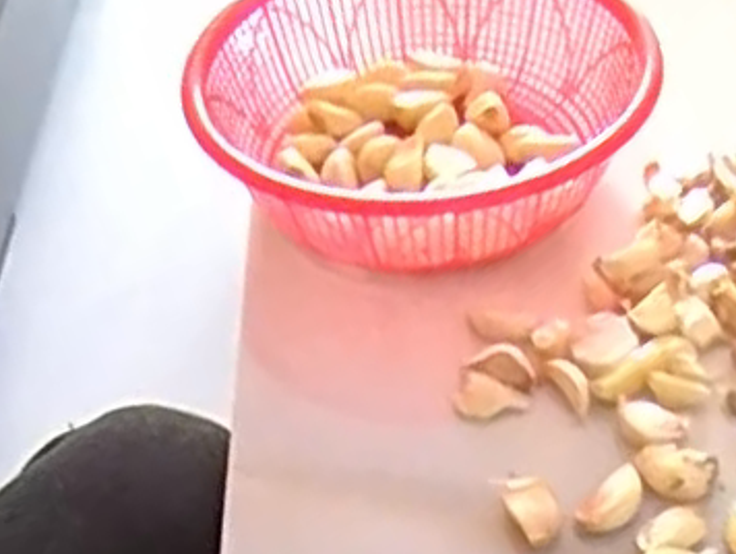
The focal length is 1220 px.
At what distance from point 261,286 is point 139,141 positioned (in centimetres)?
100.0

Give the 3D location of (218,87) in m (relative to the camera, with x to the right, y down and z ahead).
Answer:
(-0.059, -0.075, 0.487)

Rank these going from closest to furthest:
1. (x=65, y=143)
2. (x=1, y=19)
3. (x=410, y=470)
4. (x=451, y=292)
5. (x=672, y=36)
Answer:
(x=410, y=470) < (x=451, y=292) < (x=672, y=36) < (x=1, y=19) < (x=65, y=143)

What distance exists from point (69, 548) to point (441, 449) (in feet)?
0.425

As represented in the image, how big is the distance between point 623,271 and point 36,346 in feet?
3.044

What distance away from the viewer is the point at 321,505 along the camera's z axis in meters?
0.388

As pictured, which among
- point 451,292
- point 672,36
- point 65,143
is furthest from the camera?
point 65,143

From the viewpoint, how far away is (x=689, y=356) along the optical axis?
413mm

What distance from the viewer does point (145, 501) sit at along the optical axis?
0.421 metres

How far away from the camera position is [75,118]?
1.334 metres

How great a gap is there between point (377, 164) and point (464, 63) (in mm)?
73

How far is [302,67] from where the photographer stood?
52.6 cm

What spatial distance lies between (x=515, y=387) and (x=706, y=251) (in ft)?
0.303

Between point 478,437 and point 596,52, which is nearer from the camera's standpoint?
point 478,437

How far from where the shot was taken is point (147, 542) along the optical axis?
43.0 centimetres

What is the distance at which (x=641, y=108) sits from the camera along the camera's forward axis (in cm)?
43.0

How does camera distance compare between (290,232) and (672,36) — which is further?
(672,36)

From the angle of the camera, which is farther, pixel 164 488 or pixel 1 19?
pixel 1 19

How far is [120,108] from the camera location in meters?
1.401

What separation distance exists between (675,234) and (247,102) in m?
0.183

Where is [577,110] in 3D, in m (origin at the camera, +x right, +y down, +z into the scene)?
(0.089, -0.070, 0.511)

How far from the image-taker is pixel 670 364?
411mm

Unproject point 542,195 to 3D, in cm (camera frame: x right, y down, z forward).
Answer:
(6.0, -2.8, 41.8)
